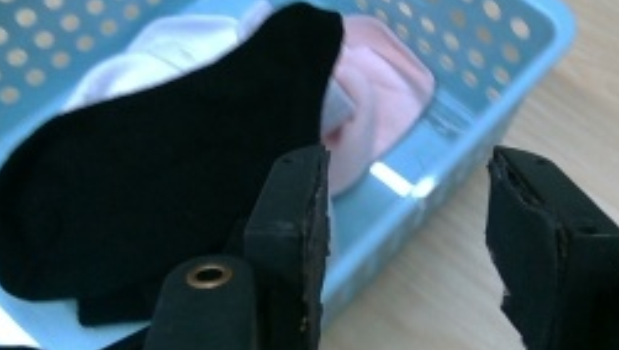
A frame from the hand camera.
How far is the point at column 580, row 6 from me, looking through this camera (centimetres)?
about 30.2cm

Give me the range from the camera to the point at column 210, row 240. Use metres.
about 0.227m

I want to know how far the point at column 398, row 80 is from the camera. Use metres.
about 0.274m

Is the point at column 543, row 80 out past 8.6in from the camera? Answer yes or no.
yes

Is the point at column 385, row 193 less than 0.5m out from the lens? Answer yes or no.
yes

